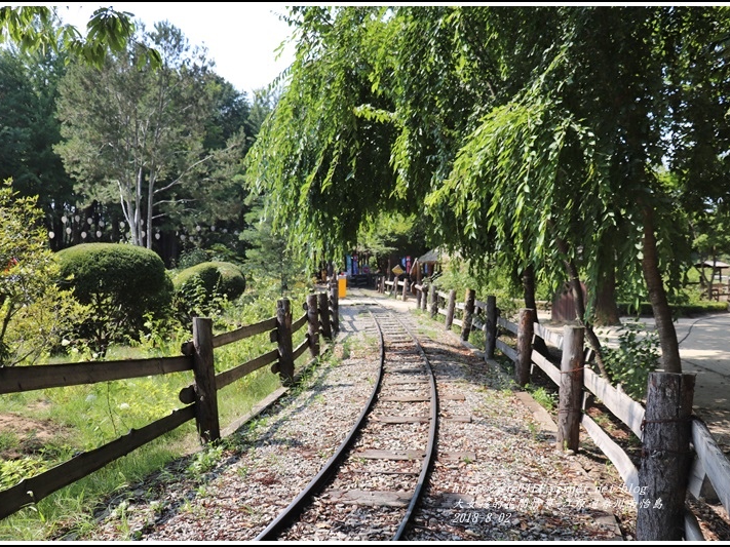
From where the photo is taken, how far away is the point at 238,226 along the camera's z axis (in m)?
43.4

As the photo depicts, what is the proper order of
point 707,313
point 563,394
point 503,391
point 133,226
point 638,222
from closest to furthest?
point 638,222 → point 563,394 → point 503,391 → point 707,313 → point 133,226

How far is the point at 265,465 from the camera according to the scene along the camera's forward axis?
4.64 meters

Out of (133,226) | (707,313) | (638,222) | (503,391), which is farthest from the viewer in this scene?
(133,226)

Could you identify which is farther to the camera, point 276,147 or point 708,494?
point 276,147

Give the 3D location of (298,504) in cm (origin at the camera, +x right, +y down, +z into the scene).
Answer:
(-49, 170, 372)

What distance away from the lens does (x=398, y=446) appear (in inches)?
203

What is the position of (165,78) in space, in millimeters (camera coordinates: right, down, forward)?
(-10167, -9955, 25791)

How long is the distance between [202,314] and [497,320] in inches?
277

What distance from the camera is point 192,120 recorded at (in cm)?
2737

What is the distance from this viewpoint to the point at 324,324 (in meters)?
12.9

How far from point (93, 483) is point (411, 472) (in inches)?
105

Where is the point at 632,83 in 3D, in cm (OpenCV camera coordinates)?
(260, -184, 493)

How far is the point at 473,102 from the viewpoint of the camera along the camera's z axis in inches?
272

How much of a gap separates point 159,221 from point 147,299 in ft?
95.8

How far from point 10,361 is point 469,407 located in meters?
5.60

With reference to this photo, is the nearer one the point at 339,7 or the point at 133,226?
the point at 339,7

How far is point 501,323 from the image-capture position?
9.63 meters

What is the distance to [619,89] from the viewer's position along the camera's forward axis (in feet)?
15.7

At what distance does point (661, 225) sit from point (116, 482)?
16.6ft

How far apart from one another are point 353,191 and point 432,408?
14.4ft

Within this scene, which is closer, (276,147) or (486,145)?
(486,145)

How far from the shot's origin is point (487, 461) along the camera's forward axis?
4.75 meters
